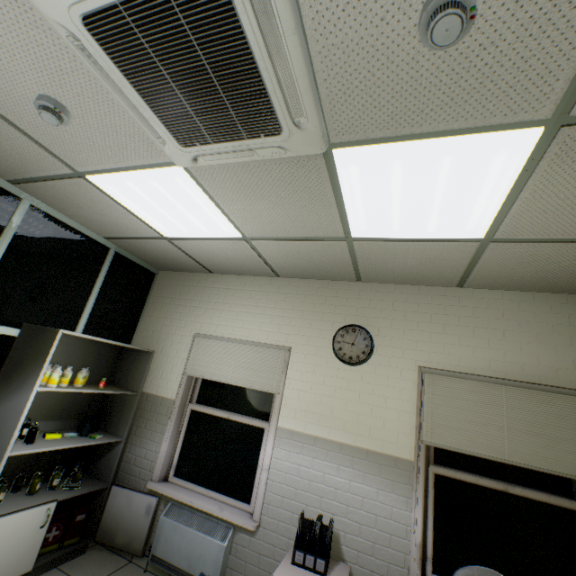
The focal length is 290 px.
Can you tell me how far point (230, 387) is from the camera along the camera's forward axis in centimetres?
357

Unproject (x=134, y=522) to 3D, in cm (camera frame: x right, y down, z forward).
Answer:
(-164, 250, 307)

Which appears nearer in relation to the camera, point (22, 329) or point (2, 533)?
point (2, 533)

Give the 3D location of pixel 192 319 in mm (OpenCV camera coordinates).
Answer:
(-1300, 421, 3906)

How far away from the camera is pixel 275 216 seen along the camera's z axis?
2338 mm

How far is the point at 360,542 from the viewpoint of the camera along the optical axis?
2.51 meters

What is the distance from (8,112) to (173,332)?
8.96 feet

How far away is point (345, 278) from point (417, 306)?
82cm

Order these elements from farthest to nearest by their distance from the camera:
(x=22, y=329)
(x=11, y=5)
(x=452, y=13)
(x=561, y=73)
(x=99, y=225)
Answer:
(x=99, y=225) → (x=22, y=329) → (x=11, y=5) → (x=561, y=73) → (x=452, y=13)

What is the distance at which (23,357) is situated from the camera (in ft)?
8.69

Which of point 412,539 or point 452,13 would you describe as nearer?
point 452,13

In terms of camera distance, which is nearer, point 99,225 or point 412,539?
point 412,539

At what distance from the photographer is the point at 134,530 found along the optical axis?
9.99 feet

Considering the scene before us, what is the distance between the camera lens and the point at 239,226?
261 centimetres

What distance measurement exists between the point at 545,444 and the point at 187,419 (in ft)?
11.6

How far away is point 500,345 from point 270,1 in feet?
10.1

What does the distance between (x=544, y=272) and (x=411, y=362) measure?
1.34 meters

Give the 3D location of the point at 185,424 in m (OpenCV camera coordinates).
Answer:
(-1.24, 1.66, 3.51)

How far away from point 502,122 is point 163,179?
6.81 feet

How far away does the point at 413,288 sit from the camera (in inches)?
123

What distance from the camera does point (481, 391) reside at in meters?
2.57

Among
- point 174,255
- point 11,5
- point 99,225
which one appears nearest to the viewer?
point 11,5

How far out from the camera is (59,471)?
303 centimetres
